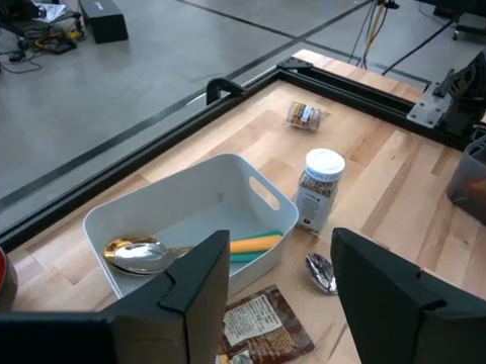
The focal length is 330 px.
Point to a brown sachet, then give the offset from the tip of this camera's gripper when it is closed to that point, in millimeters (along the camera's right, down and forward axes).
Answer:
(259, 322), offset (4, 126, 228)

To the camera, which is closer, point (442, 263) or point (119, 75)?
point (442, 263)

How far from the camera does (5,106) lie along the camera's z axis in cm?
211.7

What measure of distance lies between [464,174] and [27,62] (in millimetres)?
3001

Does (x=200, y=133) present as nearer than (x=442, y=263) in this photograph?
No

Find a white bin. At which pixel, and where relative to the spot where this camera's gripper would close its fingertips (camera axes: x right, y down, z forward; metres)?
(190, 225), offset (-0.081, 0.036, 0.319)

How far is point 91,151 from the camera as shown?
1.84 m

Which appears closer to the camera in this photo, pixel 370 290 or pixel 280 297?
pixel 370 290

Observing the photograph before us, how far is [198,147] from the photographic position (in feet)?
1.81

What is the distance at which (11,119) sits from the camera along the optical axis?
2.02m

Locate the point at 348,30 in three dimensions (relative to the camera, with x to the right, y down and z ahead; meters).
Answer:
(1.070, -1.530, 3.284)

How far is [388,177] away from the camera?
51.0 cm

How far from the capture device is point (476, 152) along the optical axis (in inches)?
18.06

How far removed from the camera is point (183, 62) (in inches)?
103.85

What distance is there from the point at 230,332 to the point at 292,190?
0.23 metres

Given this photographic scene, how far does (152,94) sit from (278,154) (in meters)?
1.96

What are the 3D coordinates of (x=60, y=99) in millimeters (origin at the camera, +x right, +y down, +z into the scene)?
(-1213, -548, 2201)

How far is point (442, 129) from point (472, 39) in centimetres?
368.0

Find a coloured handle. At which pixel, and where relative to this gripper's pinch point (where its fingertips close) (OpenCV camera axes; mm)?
(255, 244), offset (1, 51, 264)

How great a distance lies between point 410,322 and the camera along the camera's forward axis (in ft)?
0.20
